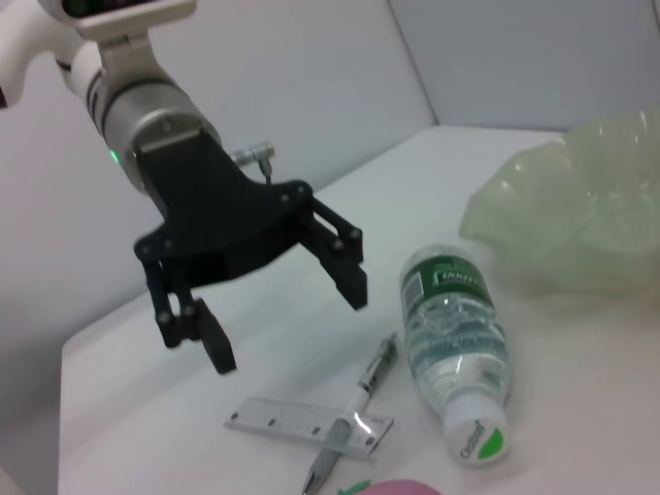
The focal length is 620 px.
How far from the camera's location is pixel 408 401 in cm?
40.4

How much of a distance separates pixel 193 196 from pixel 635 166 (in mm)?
363

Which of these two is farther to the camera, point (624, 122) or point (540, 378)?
point (624, 122)

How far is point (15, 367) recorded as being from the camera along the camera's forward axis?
79.7 centimetres

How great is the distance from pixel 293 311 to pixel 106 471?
204 mm

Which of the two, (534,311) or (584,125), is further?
(584,125)

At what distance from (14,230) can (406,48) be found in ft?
1.847

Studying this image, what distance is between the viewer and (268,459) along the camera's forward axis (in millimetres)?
414

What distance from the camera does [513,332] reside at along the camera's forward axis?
420mm

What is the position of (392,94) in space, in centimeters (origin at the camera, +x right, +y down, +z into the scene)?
(8.0, -22.2, 89.2)

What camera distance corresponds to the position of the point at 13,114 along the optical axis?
738 mm

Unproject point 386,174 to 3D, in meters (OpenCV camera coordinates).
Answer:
(0.066, -0.099, 0.827)

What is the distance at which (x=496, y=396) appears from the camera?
1.076 feet

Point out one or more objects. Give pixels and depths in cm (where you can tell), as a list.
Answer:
- clear bottle (454,341)
- clear ruler (310,425)
- pale green fruit plate (578,206): 50.9 cm
- pen (335,438): 38.8 cm

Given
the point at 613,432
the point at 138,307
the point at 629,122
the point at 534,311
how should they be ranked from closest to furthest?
1. the point at 613,432
2. the point at 534,311
3. the point at 629,122
4. the point at 138,307

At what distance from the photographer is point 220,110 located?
828 mm

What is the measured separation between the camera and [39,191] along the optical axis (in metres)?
0.763

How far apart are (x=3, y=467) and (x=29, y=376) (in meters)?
0.132
